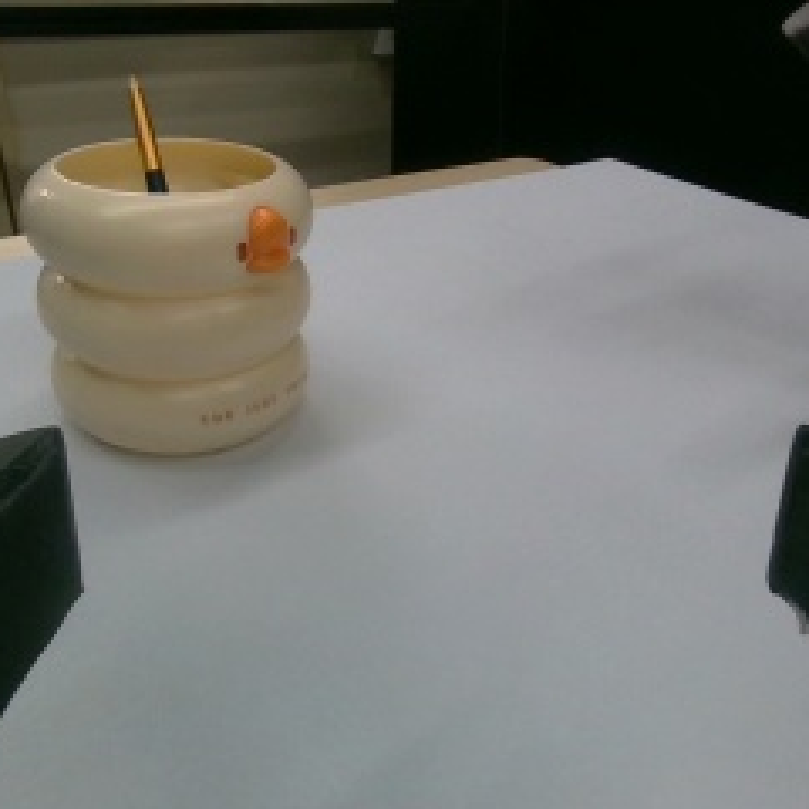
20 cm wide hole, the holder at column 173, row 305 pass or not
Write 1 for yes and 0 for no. 1
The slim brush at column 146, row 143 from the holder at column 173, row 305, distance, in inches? 3.2
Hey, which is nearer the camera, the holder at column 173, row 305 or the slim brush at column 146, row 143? holder
